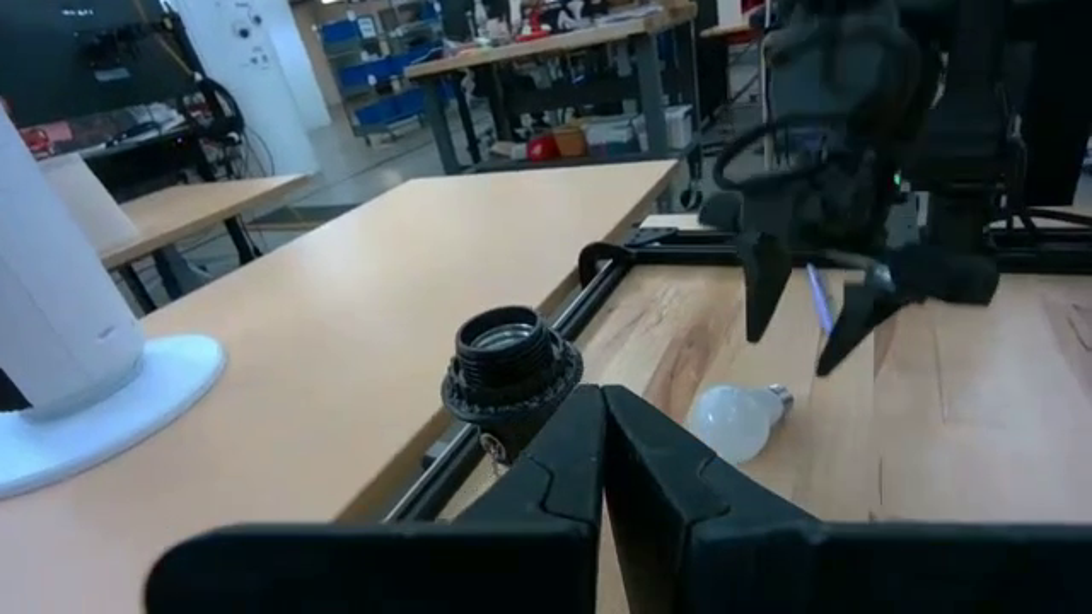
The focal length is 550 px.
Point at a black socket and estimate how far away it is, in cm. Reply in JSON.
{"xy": [517, 365], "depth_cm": 18.9}
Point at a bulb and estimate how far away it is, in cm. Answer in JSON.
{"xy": [737, 411], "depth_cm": 41.6}
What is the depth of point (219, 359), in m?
0.70
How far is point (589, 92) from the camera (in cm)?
289.1
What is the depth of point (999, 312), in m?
0.50
